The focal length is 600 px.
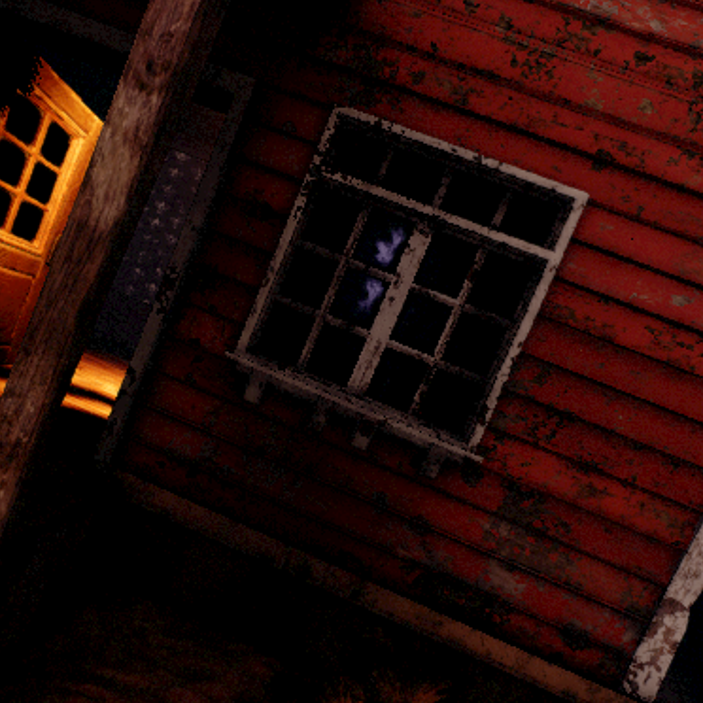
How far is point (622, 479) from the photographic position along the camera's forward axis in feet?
11.2

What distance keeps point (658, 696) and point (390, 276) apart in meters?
5.26

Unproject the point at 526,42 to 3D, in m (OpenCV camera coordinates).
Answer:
(0.87, -1.60, 3.48)

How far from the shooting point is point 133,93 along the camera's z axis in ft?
5.08

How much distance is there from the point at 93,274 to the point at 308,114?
225 centimetres

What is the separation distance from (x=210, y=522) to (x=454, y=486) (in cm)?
136

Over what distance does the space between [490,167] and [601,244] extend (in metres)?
0.71

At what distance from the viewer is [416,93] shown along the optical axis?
11.3 feet

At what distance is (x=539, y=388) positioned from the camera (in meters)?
3.42

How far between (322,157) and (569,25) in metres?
1.43

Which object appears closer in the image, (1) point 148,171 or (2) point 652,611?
(1) point 148,171

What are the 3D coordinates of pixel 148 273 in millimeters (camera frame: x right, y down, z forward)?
(-3962, -1489, 11265)

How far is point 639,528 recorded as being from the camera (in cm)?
341

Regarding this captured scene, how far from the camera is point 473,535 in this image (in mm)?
3381

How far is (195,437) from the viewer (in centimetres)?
336

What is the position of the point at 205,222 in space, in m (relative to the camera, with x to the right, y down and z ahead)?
(-0.84, -0.71, 3.32)

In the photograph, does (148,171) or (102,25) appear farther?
(102,25)

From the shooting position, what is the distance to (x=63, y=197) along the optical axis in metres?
4.69

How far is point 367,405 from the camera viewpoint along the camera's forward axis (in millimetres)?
3350

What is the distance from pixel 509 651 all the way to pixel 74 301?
9.52 feet
